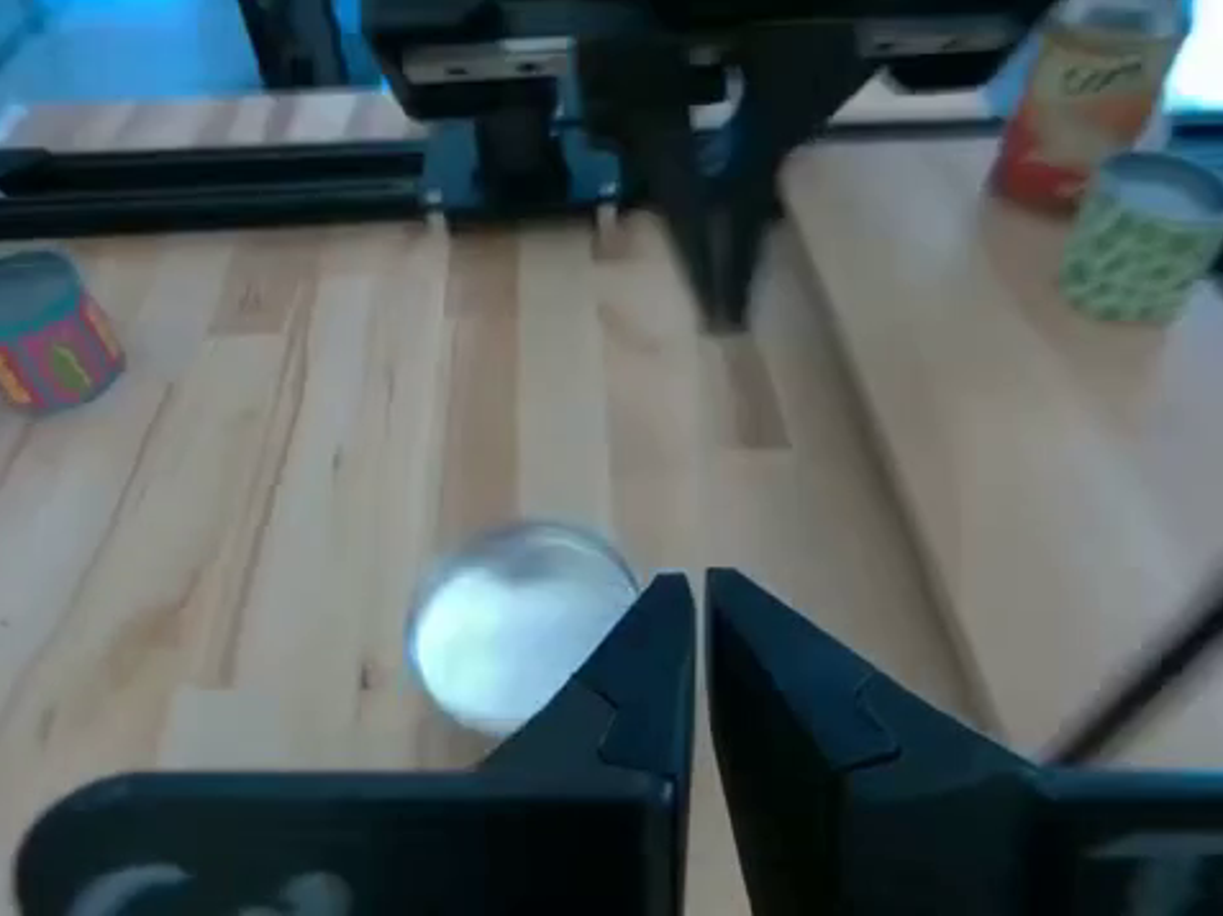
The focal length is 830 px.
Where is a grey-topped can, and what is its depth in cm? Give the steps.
Position in the image: (1162, 209)
Endpoints: (1121, 318), (1182, 160)
Span in pixels = √((1182 − 1121)² + (318 − 160)²) = 169 px
Actual span ≈ 7.6 cm
Distance = focal length × actual span / span in pixels = 830 × 7.6 / 169 = 37.3 cm
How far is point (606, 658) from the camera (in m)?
0.079
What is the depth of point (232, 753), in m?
0.305
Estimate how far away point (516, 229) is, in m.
0.535
